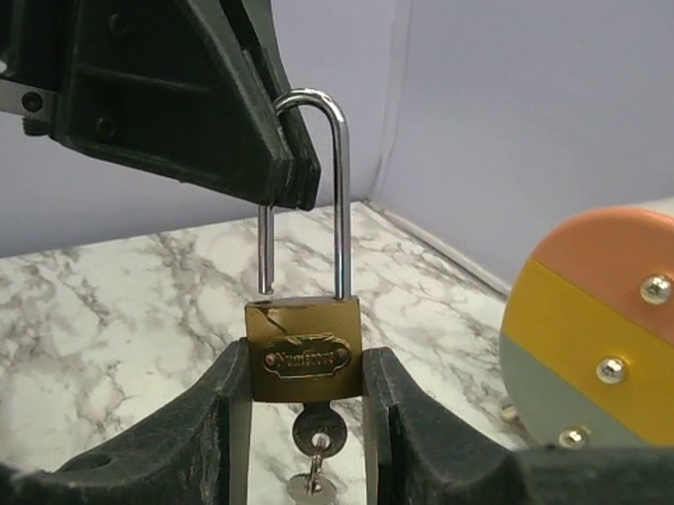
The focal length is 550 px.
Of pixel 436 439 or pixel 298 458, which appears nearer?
pixel 436 439

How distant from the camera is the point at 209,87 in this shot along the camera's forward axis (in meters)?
0.15

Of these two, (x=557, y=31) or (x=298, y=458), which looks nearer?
(x=298, y=458)

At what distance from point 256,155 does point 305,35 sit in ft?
2.39

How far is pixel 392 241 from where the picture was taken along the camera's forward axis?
0.85 metres

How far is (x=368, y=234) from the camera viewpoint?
86.9 centimetres

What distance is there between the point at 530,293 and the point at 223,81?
396 mm

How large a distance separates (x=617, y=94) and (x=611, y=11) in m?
0.09

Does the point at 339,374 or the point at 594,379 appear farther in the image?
the point at 594,379

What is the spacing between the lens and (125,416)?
48.1cm

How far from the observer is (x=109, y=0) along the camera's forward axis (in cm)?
16.2

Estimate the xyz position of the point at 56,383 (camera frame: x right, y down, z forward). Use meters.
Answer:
(-0.262, 0.123, 0.503)

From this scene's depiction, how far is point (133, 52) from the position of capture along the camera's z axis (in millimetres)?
164

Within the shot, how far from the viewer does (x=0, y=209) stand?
2.239 feet

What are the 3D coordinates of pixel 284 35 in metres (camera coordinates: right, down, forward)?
(-0.074, -0.303, 0.789)

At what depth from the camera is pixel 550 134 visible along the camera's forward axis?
696mm

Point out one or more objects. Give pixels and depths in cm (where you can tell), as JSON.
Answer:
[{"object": "shackle", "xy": [340, 186]}, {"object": "brass padlock", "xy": [302, 356], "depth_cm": 13.9}, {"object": "small metal key", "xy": [318, 435], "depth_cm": 14.5}]

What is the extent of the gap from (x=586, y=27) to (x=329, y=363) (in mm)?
637
